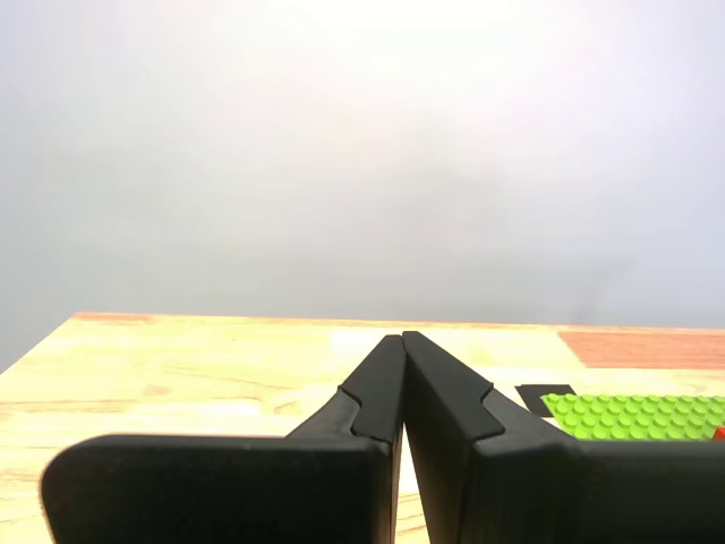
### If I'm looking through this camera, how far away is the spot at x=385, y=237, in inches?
That's 38.8 in.

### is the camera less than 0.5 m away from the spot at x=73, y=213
no

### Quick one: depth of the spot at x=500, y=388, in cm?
It's 41.3 cm away.

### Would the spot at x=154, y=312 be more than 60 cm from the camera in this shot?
yes

